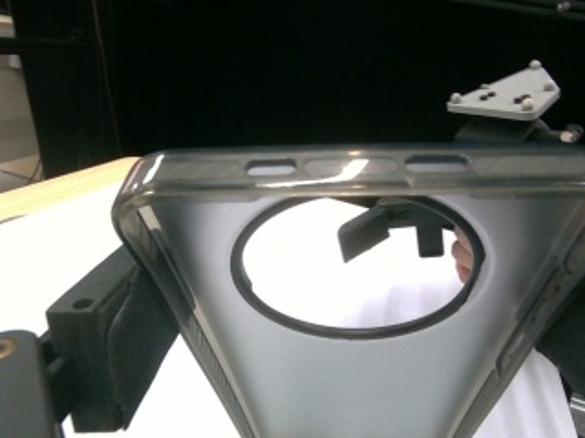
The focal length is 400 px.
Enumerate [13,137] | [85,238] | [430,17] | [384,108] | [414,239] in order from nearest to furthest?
[85,238] → [414,239] → [430,17] → [384,108] → [13,137]

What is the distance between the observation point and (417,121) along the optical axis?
1076mm

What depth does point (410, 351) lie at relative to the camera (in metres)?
0.083

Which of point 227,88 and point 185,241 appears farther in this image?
point 227,88

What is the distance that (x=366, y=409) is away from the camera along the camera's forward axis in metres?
0.096

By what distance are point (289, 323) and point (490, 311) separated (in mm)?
40

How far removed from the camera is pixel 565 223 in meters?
0.060

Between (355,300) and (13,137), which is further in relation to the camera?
(13,137)

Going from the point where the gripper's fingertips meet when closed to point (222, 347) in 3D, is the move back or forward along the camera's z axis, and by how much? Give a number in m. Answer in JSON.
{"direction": "back", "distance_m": 0.027}

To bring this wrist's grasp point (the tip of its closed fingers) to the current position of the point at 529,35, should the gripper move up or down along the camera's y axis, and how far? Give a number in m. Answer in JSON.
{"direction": "up", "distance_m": 0.430}

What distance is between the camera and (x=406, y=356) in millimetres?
84

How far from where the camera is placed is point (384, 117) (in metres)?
1.116

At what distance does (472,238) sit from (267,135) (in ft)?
4.198

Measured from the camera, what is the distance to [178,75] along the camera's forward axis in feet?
4.568

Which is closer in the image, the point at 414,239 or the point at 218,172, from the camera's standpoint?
the point at 218,172

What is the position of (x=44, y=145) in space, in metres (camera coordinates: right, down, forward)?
(-0.773, -0.231, 1.270)

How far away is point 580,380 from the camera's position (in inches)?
2.91

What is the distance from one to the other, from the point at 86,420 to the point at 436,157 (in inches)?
2.92

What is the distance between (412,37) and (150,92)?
37.13 inches

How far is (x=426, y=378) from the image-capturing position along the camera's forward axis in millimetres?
88

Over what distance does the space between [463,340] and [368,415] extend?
0.034 meters

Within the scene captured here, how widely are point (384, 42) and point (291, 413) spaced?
3.648 feet

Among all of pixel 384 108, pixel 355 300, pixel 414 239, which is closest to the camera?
pixel 355 300

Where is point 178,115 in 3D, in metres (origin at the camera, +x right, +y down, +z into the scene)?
(-0.410, -0.372, 1.449)

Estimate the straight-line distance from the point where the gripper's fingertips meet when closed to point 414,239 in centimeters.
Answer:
37.4

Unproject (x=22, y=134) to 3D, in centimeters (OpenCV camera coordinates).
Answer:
(-106.8, -33.7, 161.5)

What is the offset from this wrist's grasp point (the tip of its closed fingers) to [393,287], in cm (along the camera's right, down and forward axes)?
(8.1, 5.7, 25.9)
